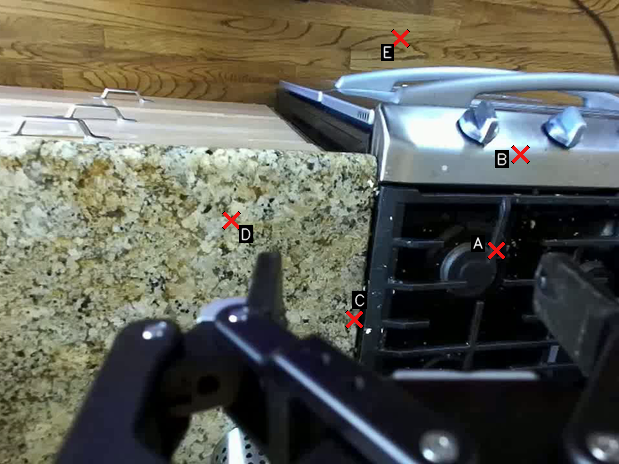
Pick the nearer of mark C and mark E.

Mark C.

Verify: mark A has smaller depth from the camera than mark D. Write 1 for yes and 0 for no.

0

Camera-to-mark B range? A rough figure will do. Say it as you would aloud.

Sixty-one centimetres.

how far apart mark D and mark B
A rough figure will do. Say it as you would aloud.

Thirty-eight centimetres.

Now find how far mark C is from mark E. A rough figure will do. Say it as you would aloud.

One hundred sixteen centimetres.

